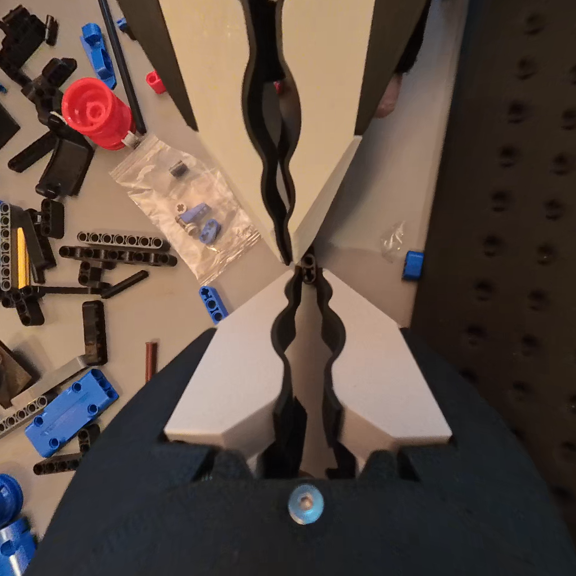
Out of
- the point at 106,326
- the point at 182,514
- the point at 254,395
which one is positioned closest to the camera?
the point at 182,514

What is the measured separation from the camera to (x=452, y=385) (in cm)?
7.1

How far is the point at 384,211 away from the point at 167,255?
0.417ft

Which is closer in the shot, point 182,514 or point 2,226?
point 182,514

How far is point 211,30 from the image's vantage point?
0.091 m

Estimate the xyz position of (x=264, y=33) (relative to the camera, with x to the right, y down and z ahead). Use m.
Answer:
(-0.007, -0.081, 0.099)

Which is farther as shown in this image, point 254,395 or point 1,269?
point 1,269

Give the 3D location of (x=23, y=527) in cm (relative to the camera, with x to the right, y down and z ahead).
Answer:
(-16.0, 14.7, 18.2)

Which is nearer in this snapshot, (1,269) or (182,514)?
(182,514)

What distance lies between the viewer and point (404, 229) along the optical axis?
0.522 ft

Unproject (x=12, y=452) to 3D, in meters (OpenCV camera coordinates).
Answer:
(-0.173, 0.105, 0.193)

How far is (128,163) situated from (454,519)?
219 mm

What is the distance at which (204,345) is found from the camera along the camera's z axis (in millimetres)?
89

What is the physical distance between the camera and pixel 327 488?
0.049 metres

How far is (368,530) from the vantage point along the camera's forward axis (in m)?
0.043

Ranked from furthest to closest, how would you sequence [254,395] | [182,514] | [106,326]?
[106,326] > [254,395] > [182,514]

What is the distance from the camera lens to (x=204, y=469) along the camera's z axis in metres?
0.059

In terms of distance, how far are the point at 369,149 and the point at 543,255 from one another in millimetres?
104

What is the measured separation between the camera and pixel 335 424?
0.070 meters

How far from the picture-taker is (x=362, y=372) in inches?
3.00

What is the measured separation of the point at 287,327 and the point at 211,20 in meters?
0.095

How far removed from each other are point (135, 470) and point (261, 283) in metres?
0.121

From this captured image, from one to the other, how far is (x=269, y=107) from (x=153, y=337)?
0.461ft
